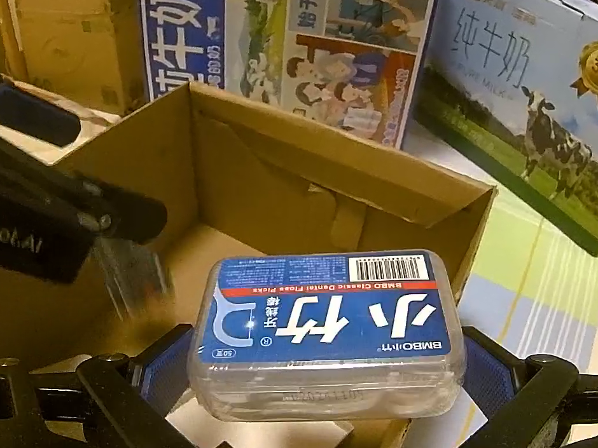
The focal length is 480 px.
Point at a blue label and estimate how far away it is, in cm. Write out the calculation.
Pixel: (350, 305)
Opposite edges: (208, 311), (441, 303)
Apparent span = √((441 − 208)² + (311 − 303)²) = 233 px
Actual span ≈ 6.6 cm
Depth = focal length × actual span / apparent span = 480 × 6.6 / 233 = 13.6 cm
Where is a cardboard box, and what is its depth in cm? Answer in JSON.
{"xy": [562, 93], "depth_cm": 37.3}
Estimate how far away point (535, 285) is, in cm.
37.2
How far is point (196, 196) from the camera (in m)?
0.367
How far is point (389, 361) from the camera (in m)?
0.116
